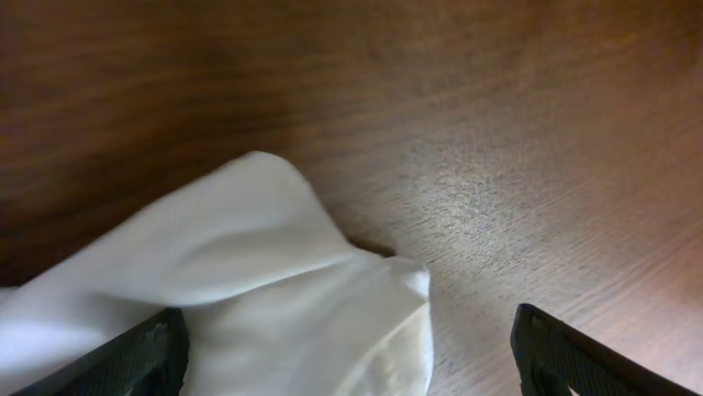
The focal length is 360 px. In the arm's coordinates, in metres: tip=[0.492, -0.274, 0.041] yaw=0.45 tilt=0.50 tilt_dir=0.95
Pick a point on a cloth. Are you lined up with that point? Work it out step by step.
Cloth: at (305, 309)
Where the gripper would land: (308, 275)
Offset right in the picture ≈ -0.002 m
Offset up in the picture ≈ -0.013 m
Picture right, in the arm's axes = (cos(yaw), sin(yaw)) = (cos(0.45), sin(0.45)) = (0.900, 0.435)
Picture up, in the arm's axes = (-sin(yaw), cos(yaw)) = (-0.435, 0.900)
Move = offset right × picture right + offset up × picture up = -0.002 × (0.900, 0.435) + (-0.013) × (-0.435, 0.900) = (0.004, -0.013) m
Goal = tip + move = (0.492, -0.274) + (0.004, -0.013) = (0.496, -0.287) m
Distance to move = √(0.004² + (-0.013)²) = 0.014 m
Lined up (within 0.02 m)? 0.014 < 0.02, so yes
